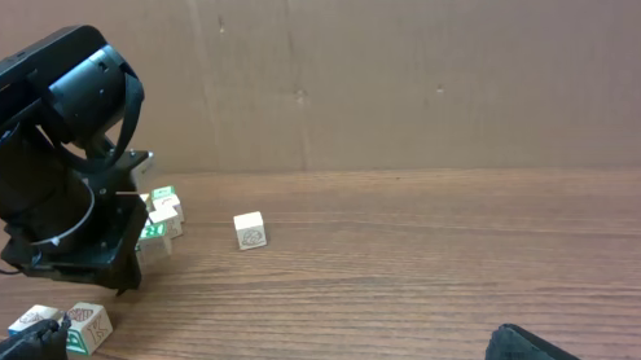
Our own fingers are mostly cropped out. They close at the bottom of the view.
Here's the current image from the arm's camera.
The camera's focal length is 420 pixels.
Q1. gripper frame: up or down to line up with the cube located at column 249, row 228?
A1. down

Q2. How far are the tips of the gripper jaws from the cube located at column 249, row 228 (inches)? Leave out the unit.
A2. 14.5

